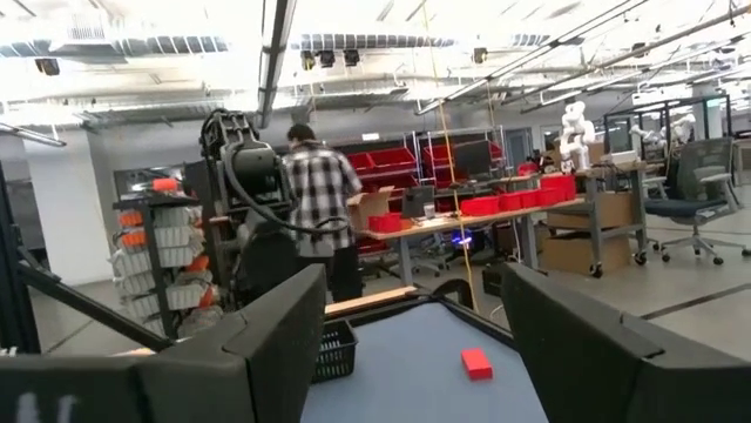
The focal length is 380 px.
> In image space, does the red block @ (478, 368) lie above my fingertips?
No.
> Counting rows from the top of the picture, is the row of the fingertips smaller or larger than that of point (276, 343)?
The row number is smaller for the fingertips.
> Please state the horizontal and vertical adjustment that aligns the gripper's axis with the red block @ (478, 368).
The gripper should go 12.1cm to the right and 30.7cm down.
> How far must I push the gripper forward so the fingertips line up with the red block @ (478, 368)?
Roughly 29.6cm ahead of the tips.
